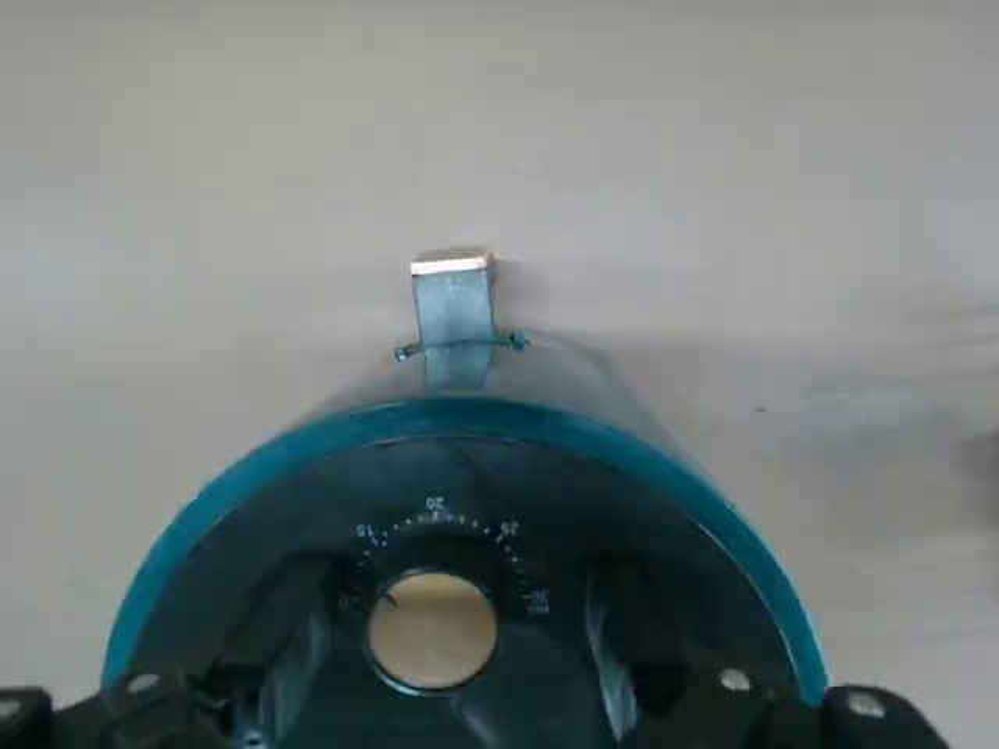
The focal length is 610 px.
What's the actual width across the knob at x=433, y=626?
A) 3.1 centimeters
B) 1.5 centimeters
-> A)
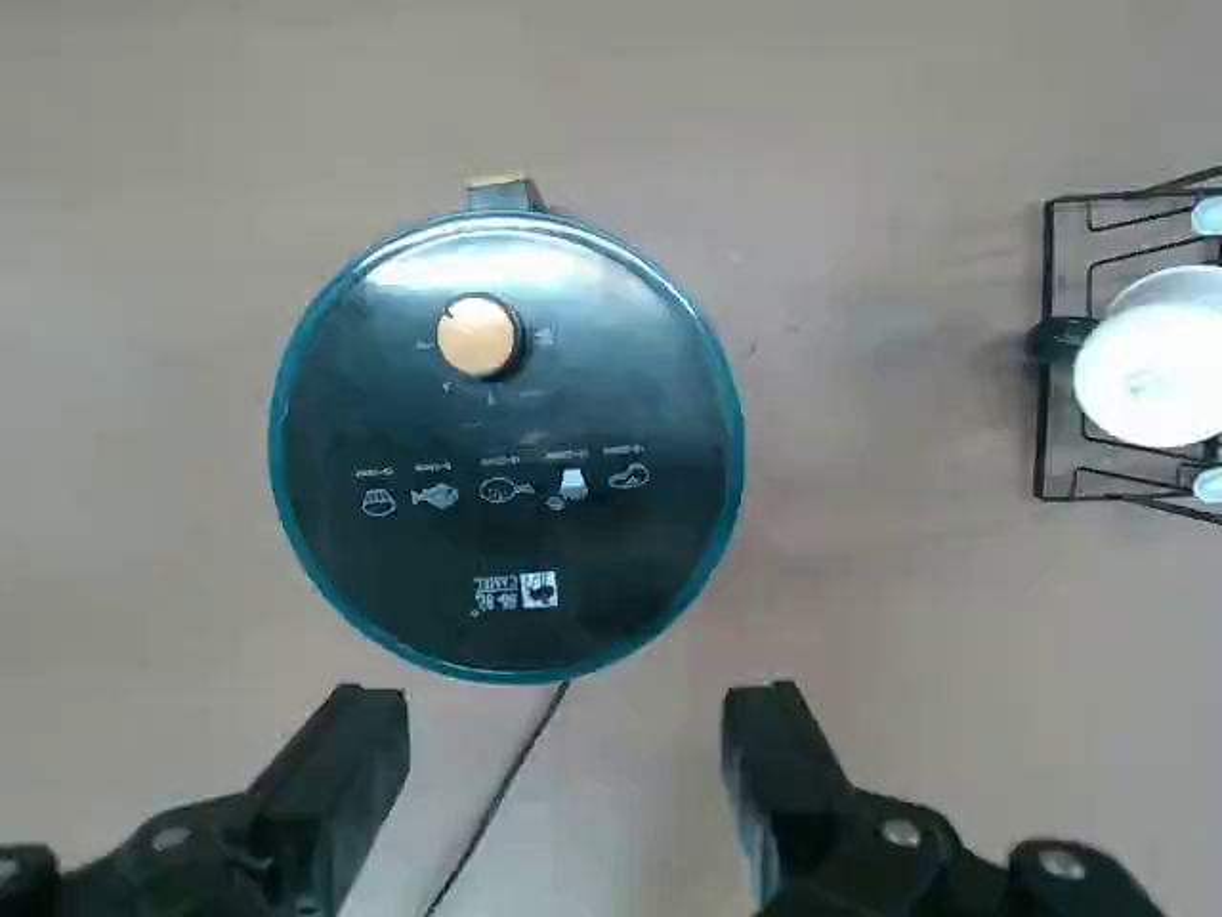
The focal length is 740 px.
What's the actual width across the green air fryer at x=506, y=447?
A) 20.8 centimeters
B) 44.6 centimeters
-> A)
